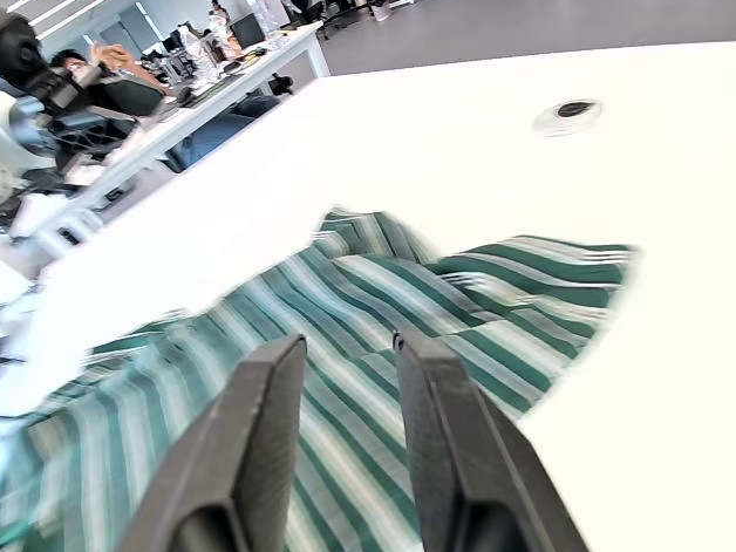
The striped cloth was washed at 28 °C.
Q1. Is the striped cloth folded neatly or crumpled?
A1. It is crumpled and spread out loosely.

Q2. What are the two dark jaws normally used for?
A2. gripping and picking things up

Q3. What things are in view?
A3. There is a green and white striped cloth on a white table, two dark gripper fingers, a small clear disc with a black spot, and a cluttered desk with a person behind it.

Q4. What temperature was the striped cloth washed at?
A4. It was washed at 28 °C.

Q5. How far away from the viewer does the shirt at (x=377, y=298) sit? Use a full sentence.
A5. The depth of the shirt at (x=377, y=298) is 262 mm.

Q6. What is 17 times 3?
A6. 17 times 3 is 51.

